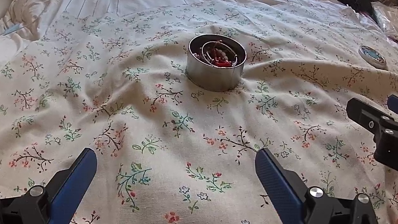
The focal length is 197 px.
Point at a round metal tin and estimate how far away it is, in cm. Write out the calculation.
Location: (215, 75)
Edges: (187, 56), (243, 69)
Size in pixels = sqrt((243 - 187)**2 + (69 - 56)**2) = 57 px
Physical size ~ 9.0 cm
Depth = focal length * physical size / size in pixels = 197 * 9.0 / 57 = 31.1 cm
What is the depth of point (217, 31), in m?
0.40
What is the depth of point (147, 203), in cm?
15.6
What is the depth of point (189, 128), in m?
0.25
